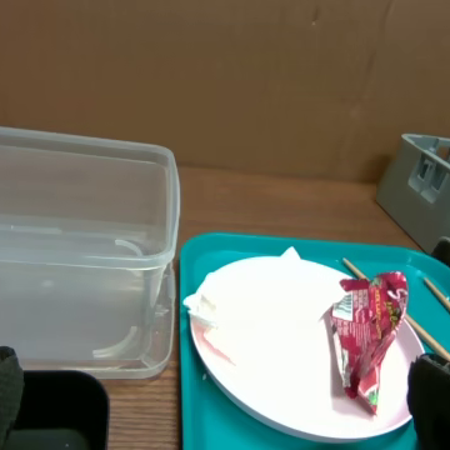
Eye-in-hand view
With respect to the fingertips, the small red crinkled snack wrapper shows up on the right side of the frame.
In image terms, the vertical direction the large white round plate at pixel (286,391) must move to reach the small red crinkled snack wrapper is up.
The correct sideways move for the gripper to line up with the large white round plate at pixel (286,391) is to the right.
